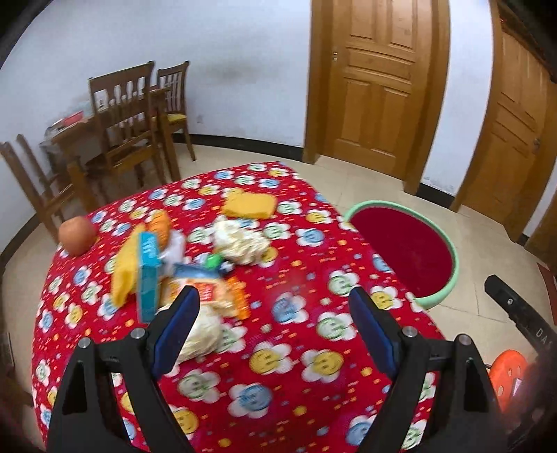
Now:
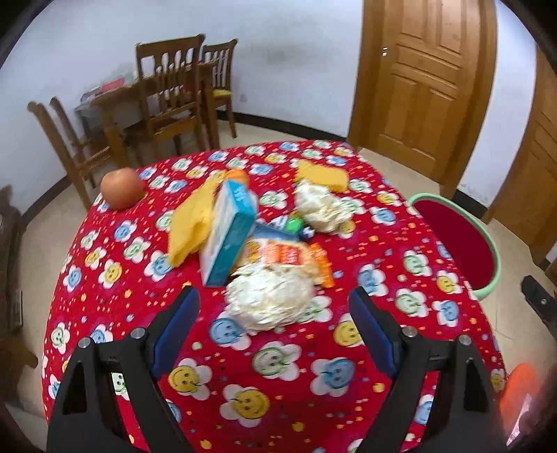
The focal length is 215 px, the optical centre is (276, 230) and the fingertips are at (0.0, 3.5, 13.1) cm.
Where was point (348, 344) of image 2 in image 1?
[263, 372]
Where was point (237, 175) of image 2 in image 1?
[160, 220]
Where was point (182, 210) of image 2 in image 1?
[119, 257]
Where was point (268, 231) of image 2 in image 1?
[191, 269]
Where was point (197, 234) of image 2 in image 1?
[128, 279]
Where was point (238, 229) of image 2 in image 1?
[149, 278]
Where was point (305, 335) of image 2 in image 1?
[220, 364]
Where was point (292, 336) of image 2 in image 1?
[209, 364]
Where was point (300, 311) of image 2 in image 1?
[210, 344]
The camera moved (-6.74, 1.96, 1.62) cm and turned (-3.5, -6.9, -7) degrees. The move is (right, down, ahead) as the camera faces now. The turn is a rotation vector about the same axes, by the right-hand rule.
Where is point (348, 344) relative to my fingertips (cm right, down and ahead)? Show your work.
Match in image 1: (263, 372)
Lens distortion: too large to triangulate
Estimated depth ≈ 15.6 cm
Right of the camera ≈ 6.2 cm
Down from the camera ≈ 9.7 cm
From the fingertips = (right, down, depth) − fingertips = (6.2, 9.7, 15.6) − (0.0, 3.5, 13.1) = (6.2, 6.2, 2.5) cm
Would the fingertips close on that exact spot? no
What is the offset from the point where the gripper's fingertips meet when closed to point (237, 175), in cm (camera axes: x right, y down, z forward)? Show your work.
Match in image 1: (160, 220)
Lens distortion: too large to triangulate
Estimated depth ≈ 23.7 cm
Right of the camera ≈ -4.4 cm
Down from the camera ≈ -6.3 cm
From the fingertips = (right, down, depth) − fingertips = (-4.4, -6.3, 23.7) − (0.0, 3.5, 13.1) = (-4.4, -9.8, 10.6) cm
Would the fingertips close on that exact spot? no
